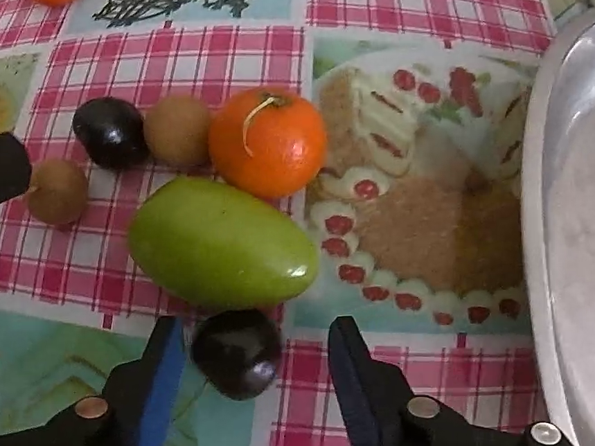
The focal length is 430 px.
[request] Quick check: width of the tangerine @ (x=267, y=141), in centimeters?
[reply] 3.6 centimetres
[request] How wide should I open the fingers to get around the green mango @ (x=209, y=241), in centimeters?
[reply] 3.6 centimetres
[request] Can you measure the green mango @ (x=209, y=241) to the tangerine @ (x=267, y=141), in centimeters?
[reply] 3.3 centimetres
